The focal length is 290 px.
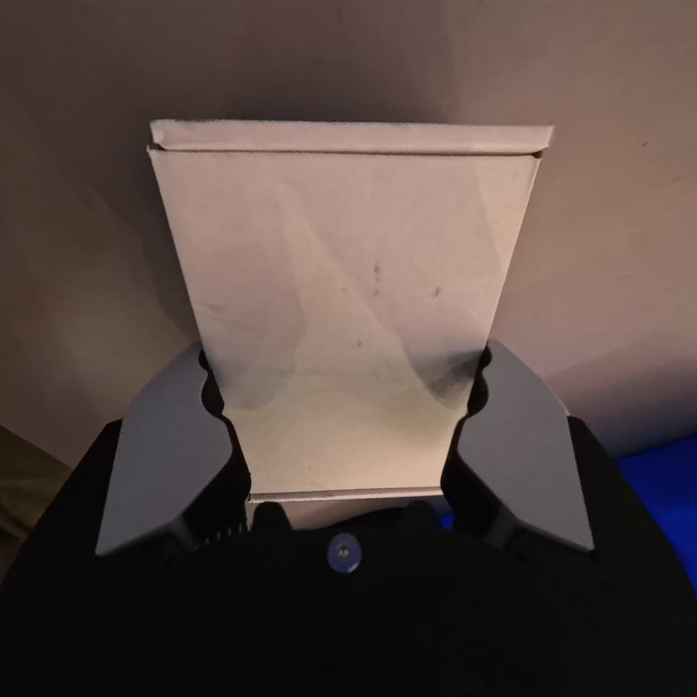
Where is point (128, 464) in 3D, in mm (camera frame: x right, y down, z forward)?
(-52, 28, 69)

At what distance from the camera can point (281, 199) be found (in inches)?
3.20

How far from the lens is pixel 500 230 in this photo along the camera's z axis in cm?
8.9

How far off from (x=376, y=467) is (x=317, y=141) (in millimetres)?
132

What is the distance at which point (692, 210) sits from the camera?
0.464 ft

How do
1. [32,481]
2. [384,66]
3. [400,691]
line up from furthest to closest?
[32,481]
[384,66]
[400,691]

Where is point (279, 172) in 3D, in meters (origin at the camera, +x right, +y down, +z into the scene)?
(-0.018, -0.047, 0.078)

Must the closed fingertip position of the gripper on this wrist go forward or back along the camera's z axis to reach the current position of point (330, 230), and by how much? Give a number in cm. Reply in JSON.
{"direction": "back", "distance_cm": 5.9}

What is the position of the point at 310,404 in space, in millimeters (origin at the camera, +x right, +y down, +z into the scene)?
(-16, 23, 121)

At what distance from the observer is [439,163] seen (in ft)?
0.259

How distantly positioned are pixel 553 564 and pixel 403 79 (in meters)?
0.153

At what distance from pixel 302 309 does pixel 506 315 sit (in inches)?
4.90

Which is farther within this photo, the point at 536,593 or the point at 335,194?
the point at 335,194

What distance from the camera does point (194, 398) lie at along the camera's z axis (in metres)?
0.089

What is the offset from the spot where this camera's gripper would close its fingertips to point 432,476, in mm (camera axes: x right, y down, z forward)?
(44, 71, 3)

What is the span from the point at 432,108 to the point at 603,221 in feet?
0.327

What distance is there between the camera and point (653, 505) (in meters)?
0.201

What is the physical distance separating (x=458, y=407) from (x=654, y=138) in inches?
5.62

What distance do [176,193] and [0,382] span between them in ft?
0.610

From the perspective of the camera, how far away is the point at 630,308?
0.168m

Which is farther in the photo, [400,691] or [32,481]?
[32,481]

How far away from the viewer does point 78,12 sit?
0.319ft

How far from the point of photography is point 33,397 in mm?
174

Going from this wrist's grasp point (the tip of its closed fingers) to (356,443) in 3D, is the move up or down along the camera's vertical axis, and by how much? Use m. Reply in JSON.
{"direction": "down", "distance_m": 0.050}

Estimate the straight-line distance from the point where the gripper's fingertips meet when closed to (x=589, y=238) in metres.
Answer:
0.131

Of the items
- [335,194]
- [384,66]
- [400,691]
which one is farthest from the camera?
[384,66]

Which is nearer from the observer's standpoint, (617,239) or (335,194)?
(335,194)
